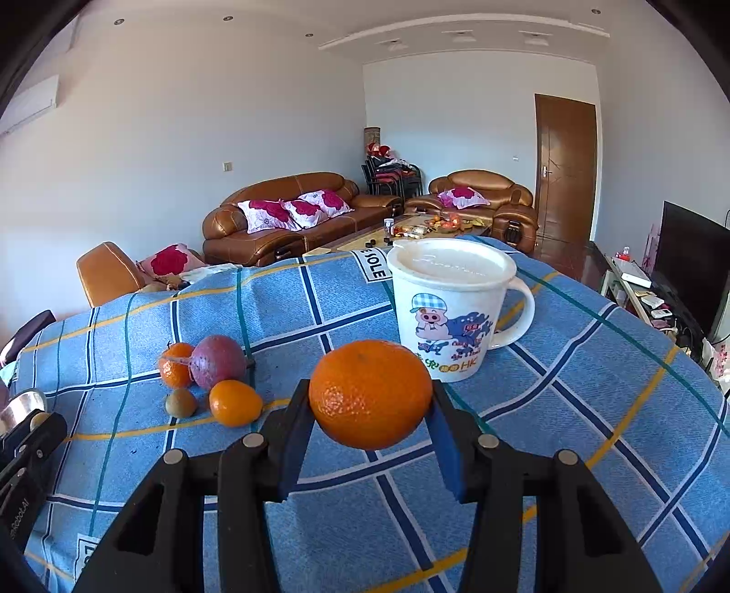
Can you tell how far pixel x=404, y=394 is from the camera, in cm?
about 9.3 cm
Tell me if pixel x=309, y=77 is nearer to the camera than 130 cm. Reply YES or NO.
NO
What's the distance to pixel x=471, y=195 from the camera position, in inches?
about 112.4 in
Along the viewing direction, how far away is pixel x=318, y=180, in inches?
about 116.5 in
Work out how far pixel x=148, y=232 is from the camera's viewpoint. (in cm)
about 176.9 cm
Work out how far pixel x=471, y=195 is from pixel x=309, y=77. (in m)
about 2.582 m
